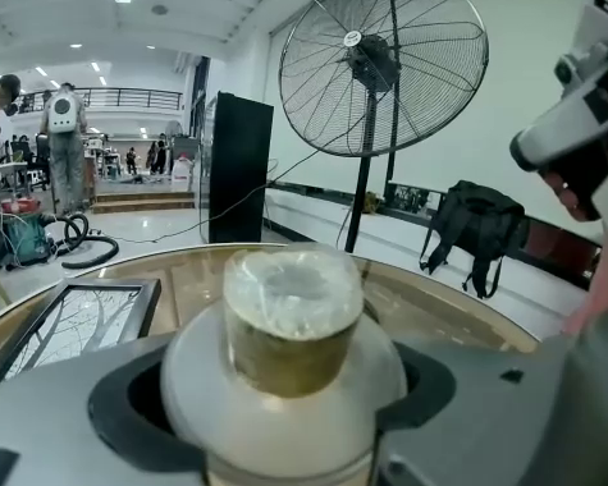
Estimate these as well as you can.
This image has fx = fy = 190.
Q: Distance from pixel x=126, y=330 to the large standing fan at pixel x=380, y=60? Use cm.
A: roughly 90.3 cm
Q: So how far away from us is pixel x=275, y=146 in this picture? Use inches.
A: I'd estimate 85.2 in.
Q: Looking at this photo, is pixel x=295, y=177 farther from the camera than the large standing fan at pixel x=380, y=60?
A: yes
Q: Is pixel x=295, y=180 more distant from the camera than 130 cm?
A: yes
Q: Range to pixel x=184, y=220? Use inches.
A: Roughly 77.1 in from the viewpoint.
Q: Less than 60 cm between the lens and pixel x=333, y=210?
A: no
